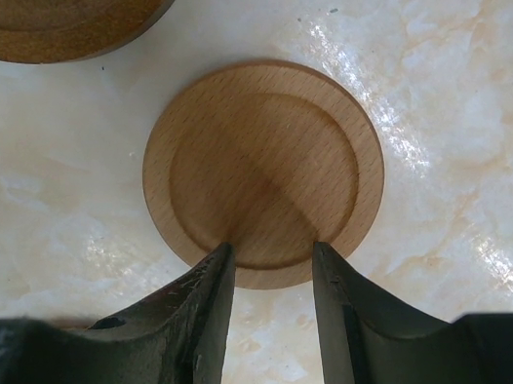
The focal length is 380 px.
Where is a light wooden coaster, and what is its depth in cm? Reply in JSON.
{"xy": [262, 163], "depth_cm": 14.1}
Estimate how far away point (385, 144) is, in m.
0.147
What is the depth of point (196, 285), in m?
0.098
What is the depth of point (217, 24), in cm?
12.7
